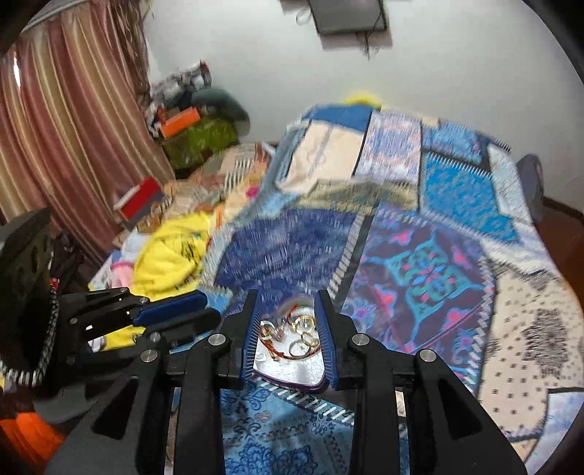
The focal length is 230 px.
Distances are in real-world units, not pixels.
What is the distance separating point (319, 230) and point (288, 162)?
0.306m

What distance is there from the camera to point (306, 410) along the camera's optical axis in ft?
0.573

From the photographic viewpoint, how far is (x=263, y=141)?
165.4 cm

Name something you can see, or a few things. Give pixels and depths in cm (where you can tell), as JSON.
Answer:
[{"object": "bedspread", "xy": [431, 270], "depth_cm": 23.0}, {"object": "pink striped curtain", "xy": [73, 128]}]

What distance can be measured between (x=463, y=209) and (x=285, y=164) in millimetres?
445

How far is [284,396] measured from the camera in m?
0.187

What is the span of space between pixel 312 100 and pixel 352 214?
127.5cm

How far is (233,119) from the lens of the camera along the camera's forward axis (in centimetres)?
154.0

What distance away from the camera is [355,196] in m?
0.387

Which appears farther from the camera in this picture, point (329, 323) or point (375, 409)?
point (329, 323)

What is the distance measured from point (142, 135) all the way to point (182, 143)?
0.410 meters

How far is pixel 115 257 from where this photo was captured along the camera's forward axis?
2.544ft

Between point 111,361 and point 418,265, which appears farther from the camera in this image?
point 418,265

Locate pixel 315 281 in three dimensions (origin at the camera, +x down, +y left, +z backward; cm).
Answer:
(4.9, -3.8, -27.4)

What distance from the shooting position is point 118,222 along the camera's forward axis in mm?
1371

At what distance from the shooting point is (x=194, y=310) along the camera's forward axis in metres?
0.158

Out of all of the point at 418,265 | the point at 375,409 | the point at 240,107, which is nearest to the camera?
the point at 375,409

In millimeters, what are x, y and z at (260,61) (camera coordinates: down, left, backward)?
(-1197, 161, -1142)
